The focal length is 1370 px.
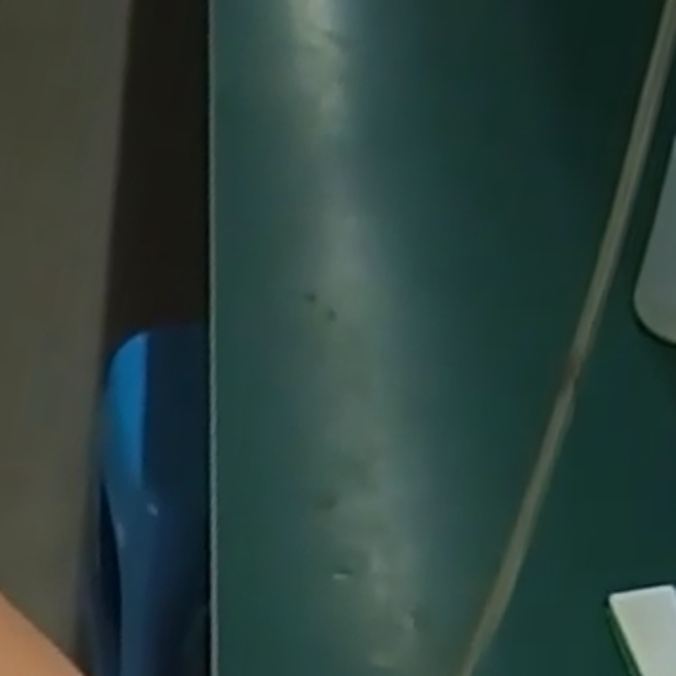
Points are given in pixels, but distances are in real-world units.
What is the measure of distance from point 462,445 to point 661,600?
0.511ft

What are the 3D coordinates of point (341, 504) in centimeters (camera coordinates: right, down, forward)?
(0.2, 10.1, 81.9)

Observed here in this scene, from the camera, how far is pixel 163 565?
1.163m

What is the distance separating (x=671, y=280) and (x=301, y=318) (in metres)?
0.260

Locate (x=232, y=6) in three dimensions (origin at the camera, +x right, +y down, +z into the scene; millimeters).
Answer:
(-96, -302, 1292)

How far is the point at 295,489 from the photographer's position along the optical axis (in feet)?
2.790

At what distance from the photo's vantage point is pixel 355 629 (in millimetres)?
760

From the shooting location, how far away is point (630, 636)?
728 mm

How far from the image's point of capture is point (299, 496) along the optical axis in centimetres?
84.2

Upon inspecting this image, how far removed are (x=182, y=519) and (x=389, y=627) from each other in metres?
0.429

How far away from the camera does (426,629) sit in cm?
73.9

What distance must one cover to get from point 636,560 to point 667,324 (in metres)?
0.189

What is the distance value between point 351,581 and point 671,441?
0.679 ft

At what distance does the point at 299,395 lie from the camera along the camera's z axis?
924 millimetres

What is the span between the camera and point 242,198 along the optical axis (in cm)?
130.4

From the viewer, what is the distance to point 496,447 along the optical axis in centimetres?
81.1

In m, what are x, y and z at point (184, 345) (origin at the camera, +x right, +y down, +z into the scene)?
(-0.140, 0.008, 1.259)

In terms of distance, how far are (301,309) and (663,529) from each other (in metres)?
0.311
